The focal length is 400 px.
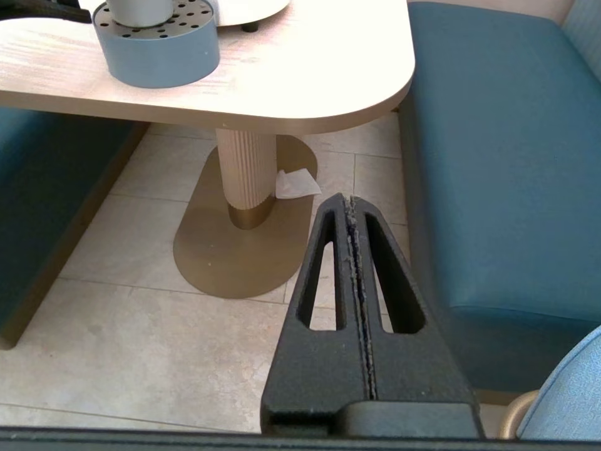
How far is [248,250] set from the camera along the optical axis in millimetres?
1164

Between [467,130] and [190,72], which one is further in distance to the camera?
[467,130]

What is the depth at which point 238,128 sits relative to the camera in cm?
39.7

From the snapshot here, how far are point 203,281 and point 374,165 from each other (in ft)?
2.356

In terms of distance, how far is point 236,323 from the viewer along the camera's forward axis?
1025mm

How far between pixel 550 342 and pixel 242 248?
791mm

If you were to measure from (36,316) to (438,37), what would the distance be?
1324 mm

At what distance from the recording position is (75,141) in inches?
40.92

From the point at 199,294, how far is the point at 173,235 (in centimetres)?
22.0

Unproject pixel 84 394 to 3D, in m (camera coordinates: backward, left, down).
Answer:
(-0.923, 0.496, 0.390)

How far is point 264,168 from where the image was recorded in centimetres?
109.3

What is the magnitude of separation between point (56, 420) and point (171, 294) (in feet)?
1.208

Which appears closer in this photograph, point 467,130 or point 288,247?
point 467,130

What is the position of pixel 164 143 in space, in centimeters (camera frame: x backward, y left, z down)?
(-146.8, 49.1, -29.8)

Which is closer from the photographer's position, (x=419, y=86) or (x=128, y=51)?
(x=128, y=51)

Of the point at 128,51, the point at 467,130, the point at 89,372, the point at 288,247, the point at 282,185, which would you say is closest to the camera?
the point at 128,51

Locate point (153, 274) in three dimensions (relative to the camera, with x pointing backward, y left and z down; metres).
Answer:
(-1.104, 0.402, 0.133)

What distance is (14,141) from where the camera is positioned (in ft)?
2.757

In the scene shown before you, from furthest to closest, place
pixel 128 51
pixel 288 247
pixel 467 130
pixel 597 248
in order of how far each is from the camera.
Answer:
pixel 288 247
pixel 467 130
pixel 597 248
pixel 128 51

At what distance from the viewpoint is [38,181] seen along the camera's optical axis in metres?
0.926

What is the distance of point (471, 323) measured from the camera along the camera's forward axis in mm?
628

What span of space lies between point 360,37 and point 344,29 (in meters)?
0.029

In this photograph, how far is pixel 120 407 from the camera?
906mm
